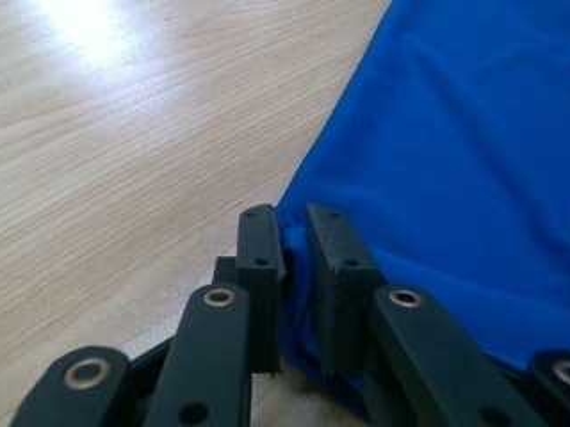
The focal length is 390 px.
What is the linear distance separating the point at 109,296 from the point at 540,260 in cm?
12.0

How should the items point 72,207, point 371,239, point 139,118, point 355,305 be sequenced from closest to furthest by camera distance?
point 355,305
point 371,239
point 72,207
point 139,118

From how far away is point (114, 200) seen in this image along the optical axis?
132 mm

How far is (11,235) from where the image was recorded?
0.409 ft

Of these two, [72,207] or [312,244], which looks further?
[72,207]

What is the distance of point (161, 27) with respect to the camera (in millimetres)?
185

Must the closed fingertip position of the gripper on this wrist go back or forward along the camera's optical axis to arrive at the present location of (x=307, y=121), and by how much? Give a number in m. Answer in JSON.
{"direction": "forward", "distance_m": 0.035}

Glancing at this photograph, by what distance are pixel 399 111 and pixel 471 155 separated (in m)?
0.033

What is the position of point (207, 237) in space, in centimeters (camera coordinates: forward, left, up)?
(12.4, 2.5, -0.8)

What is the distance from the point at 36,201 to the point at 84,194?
0.057 feet

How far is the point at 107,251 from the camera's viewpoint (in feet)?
0.398

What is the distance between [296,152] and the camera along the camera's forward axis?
0.139m

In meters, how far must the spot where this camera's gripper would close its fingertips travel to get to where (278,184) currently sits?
0.021

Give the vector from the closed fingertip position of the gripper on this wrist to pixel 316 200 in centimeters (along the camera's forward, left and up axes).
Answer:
(0.4, -0.8, 1.2)

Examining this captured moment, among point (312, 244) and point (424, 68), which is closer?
point (312, 244)

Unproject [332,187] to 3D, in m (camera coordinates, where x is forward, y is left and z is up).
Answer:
(0.122, -0.014, 0.008)

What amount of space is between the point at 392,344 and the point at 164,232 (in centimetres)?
8.5

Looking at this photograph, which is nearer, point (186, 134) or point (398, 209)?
point (398, 209)

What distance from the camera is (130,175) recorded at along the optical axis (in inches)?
5.42

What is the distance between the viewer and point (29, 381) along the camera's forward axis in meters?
0.101

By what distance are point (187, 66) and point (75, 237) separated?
9.0 centimetres

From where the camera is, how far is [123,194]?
0.133 m

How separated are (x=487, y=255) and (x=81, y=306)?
4.56 inches

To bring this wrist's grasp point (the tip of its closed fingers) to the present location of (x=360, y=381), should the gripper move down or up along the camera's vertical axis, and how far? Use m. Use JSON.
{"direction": "down", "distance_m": 0.027}

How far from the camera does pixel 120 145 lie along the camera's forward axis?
0.145 m

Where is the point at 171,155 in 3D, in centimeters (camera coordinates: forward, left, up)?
(14.2, 4.3, 2.2)

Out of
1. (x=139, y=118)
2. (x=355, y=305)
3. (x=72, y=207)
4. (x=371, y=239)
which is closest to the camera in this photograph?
(x=355, y=305)
